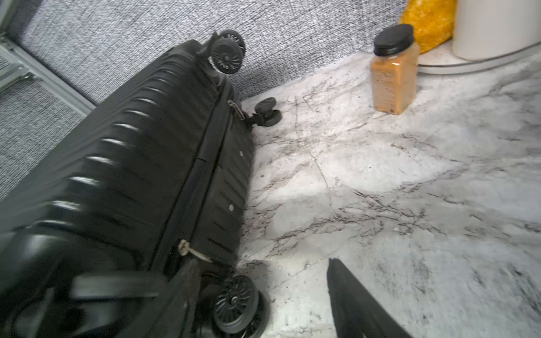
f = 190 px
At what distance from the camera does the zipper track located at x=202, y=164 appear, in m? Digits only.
0.243
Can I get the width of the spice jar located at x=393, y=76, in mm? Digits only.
63
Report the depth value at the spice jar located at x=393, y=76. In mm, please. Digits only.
248
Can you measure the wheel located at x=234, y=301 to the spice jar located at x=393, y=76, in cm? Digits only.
32.5
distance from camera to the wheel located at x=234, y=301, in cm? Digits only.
21.2
